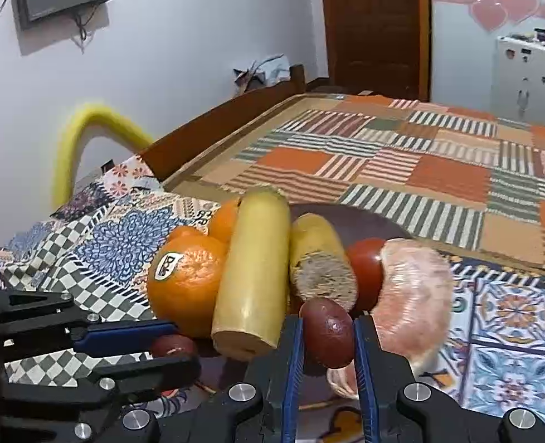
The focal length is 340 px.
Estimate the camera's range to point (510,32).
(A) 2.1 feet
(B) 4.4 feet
B
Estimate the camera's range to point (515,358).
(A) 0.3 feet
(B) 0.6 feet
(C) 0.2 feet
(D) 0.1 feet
B
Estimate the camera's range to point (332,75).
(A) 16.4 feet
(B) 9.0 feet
B
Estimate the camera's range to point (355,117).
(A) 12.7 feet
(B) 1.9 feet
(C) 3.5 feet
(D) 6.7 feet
C
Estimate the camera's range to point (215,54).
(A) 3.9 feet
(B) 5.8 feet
B
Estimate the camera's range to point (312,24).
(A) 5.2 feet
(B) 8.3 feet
B
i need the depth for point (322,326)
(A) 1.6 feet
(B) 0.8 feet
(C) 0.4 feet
C
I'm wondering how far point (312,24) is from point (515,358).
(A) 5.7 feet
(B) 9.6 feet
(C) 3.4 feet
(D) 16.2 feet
B
